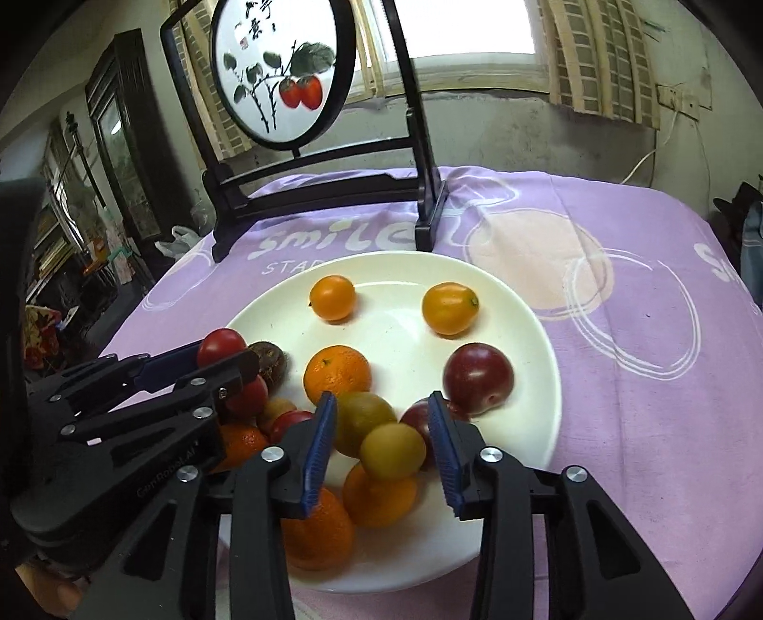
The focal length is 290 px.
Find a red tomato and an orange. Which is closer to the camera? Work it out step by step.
Red tomato: at (221, 343), depth ≈ 14.1 cm
Orange: at (337, 369), depth ≈ 17.1 cm
Depths: 14.1 < 17.1
Closer: red tomato
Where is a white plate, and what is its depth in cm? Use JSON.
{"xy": [427, 543], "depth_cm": 11.2}
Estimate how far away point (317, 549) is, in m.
0.095
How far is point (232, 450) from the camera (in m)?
0.141
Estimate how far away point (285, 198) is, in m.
0.400
